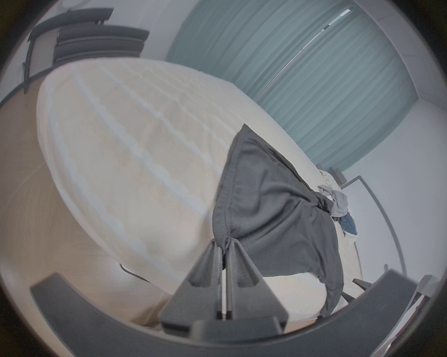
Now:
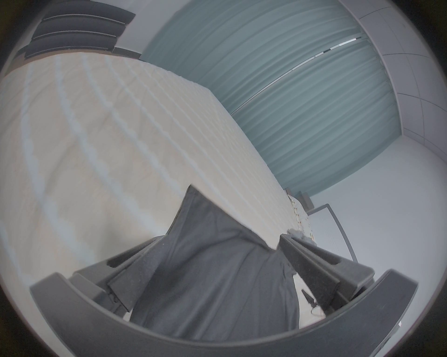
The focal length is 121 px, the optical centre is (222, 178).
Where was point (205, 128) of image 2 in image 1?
[238, 104]
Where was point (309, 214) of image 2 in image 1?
[342, 188]
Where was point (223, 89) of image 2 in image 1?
[243, 81]
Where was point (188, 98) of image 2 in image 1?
[221, 88]
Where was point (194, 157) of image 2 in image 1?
[237, 114]
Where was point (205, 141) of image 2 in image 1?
[241, 110]
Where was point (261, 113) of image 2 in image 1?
[280, 96]
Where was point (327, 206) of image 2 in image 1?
[359, 177]
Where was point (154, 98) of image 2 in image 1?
[205, 86]
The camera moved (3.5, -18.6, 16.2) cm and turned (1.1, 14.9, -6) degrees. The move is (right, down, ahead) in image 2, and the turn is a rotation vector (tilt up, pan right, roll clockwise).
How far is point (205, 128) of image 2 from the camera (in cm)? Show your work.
Same point in image 1: (238, 104)
Lens distortion: too large to triangulate
Depth: about 40.5 cm
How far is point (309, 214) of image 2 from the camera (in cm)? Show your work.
Same point in image 1: (342, 188)
Lens distortion: too large to triangulate
Depth: about 142.9 cm
